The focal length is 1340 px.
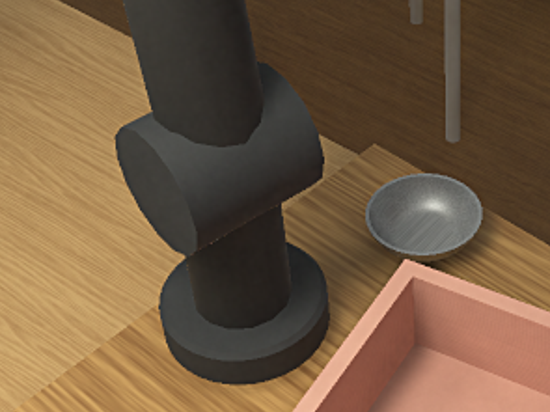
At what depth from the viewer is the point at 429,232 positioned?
1.064m

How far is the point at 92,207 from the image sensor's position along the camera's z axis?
113.2 cm

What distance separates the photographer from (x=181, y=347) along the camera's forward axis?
3.180 ft

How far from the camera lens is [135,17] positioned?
81.0cm
